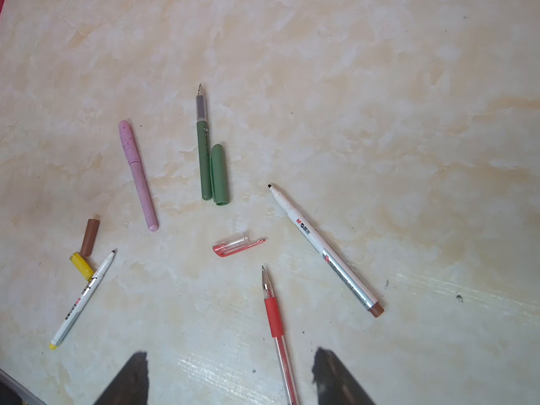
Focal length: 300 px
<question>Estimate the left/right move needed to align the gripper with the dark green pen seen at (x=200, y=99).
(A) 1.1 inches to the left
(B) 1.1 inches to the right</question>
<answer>A</answer>
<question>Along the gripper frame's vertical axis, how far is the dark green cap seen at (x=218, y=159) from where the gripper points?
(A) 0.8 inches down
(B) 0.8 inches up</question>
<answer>A</answer>
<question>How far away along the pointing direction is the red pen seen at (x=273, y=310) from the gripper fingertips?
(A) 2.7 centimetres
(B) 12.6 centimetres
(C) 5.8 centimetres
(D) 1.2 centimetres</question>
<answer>B</answer>
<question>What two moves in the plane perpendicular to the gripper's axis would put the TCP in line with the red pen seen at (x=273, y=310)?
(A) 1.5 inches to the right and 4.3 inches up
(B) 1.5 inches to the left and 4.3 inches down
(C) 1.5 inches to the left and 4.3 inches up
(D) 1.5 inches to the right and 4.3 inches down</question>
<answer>D</answer>
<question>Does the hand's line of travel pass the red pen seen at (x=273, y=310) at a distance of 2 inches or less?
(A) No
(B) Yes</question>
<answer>A</answer>
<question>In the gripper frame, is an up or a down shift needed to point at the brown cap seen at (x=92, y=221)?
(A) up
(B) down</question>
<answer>B</answer>
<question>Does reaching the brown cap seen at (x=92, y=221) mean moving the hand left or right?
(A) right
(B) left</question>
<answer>B</answer>
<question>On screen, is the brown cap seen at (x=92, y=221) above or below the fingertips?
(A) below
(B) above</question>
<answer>B</answer>
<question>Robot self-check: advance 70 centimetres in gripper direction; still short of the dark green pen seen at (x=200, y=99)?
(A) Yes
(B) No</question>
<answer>B</answer>
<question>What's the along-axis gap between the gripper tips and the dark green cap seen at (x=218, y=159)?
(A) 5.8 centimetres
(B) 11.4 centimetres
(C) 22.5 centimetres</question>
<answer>C</answer>
